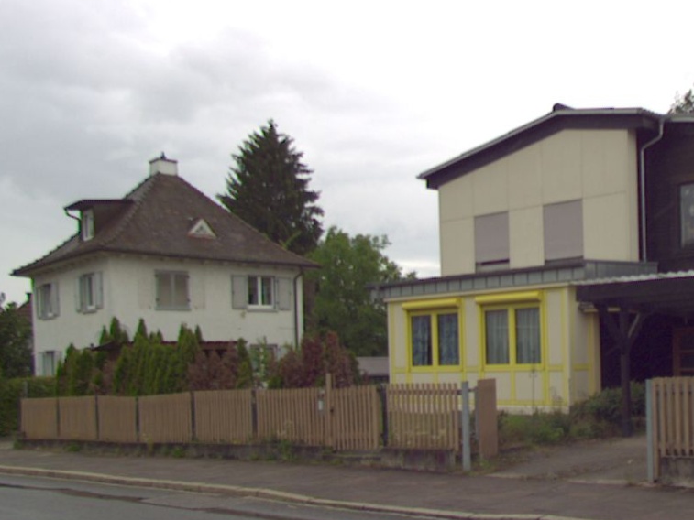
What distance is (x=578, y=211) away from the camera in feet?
75.3

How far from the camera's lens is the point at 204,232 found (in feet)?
122

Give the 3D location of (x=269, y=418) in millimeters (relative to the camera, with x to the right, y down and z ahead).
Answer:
(-1375, 2760, 16462)

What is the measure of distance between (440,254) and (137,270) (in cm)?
1297

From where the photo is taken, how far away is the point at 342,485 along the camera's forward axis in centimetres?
1262

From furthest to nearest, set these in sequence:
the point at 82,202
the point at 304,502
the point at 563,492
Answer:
the point at 82,202, the point at 304,502, the point at 563,492

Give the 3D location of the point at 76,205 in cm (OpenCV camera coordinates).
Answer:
(-1018, -190, 3731)

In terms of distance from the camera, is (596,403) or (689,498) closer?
(689,498)

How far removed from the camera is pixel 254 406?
676 inches

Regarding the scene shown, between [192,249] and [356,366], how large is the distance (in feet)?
67.7

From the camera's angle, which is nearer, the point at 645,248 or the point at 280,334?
the point at 645,248

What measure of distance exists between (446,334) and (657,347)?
5.38 meters

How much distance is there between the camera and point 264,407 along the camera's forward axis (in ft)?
55.1

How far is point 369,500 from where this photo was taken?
11201 mm

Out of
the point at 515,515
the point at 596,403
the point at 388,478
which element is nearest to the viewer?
the point at 515,515

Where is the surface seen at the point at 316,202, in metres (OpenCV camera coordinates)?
(-2.10, -4.06, 69.93)

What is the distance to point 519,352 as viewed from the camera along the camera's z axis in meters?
21.4

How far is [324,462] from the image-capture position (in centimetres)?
1495

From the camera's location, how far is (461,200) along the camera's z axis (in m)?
26.0

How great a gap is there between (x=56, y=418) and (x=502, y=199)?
1254 cm

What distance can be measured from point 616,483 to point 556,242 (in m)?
13.2

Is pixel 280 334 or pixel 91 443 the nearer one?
pixel 91 443

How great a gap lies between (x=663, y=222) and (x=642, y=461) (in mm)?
10711
